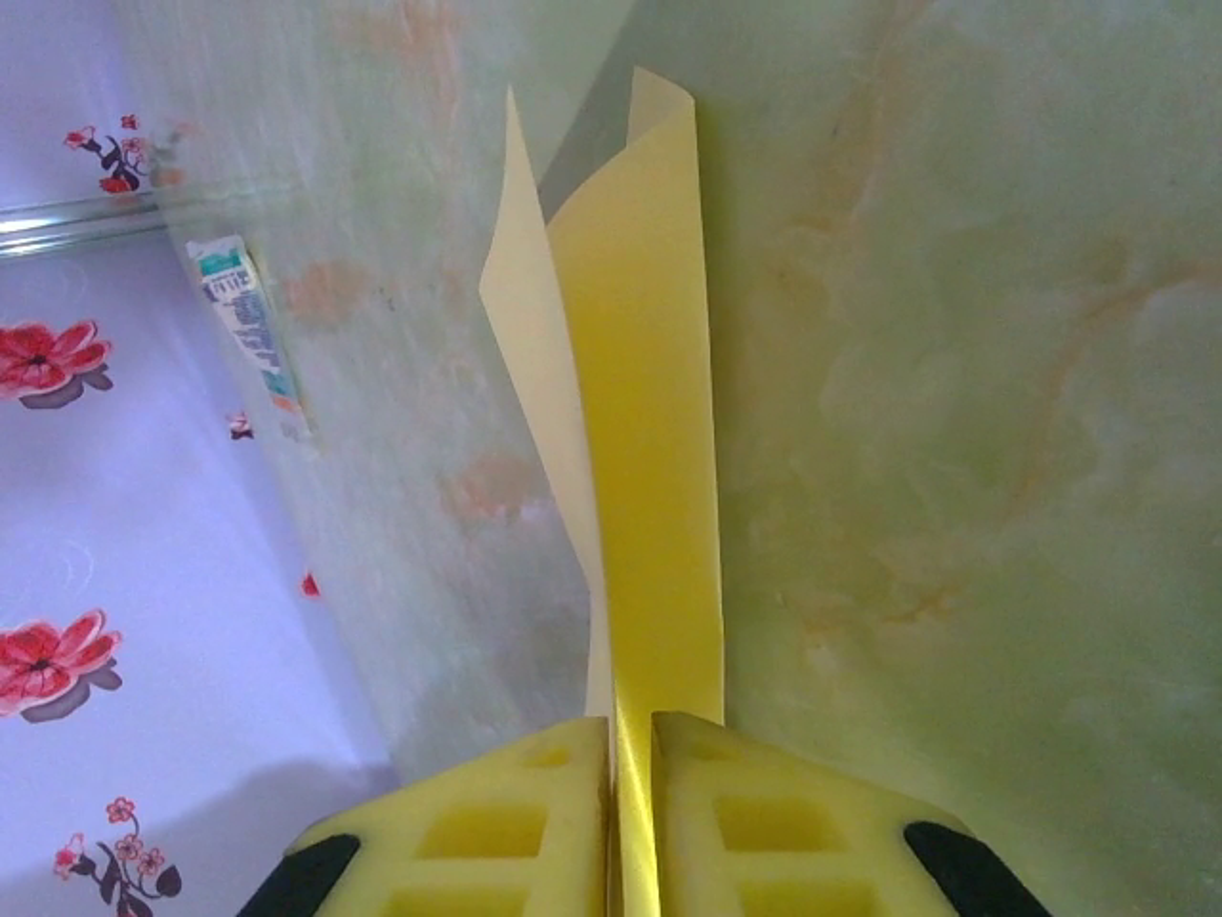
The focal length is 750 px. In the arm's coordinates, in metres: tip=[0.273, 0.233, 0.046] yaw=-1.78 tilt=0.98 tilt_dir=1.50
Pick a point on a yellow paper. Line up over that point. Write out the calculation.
Yellow paper: at (625, 234)
Where the gripper would land: (820, 637)
Gap right in the picture ≈ -0.039 m
Gap up in the picture ≈ 0.052 m
Picture right, in the arm's axes = (cos(yaw), sin(yaw)) = (cos(-1.78), sin(-1.78)) = (-0.208, -0.978)
Picture up, in the arm's axes = (-sin(yaw), cos(yaw)) = (0.978, -0.208)
Move = gap right × picture right + gap up × picture up = -0.039 × (-0.208, -0.978) + 0.052 × (0.978, -0.208) = (0.059, 0.027) m
Target = tip + move = (0.273, 0.233) + (0.059, 0.027) = (0.332, 0.260) m
Distance to move = √(0.059² + 0.027²) = 0.065 m
Lined up before the move (within 0.02 m)? 0.065 ≥ 0.02, so no
